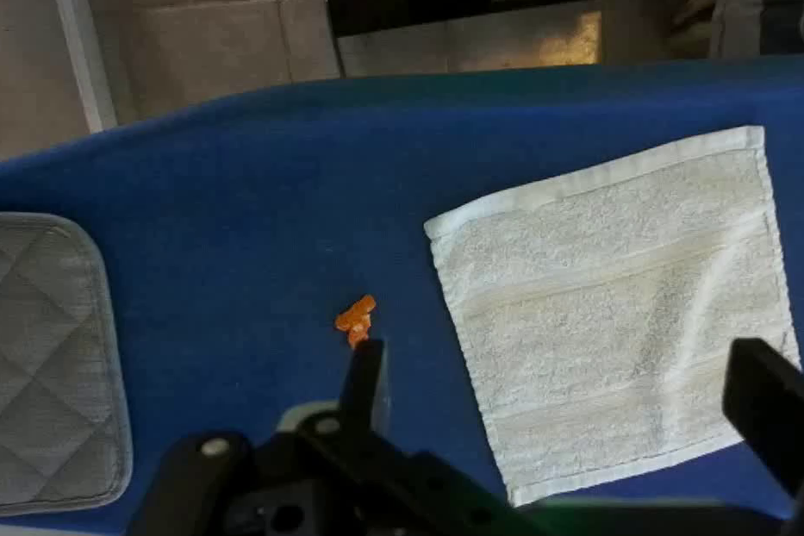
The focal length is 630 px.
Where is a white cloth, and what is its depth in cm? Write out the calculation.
Pixel: (610, 267)
Edge pixels: (466, 362), (784, 272)
Apparent size = sqrt((784 - 466)^2 + (362 - 272)^2) = 330 px
True size ≈ 23.1 cm
Depth = focal length * true size / apparent size = 630 * 23.1 / 330 = 44.1 cm
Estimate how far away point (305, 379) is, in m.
0.443
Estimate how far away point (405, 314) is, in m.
0.436
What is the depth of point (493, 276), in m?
0.432
